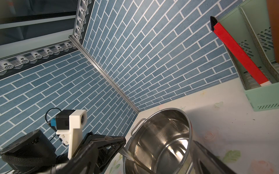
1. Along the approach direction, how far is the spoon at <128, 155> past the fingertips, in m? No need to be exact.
0.10 metres
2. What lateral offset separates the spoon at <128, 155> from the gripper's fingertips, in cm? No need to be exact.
left 4 centimetres
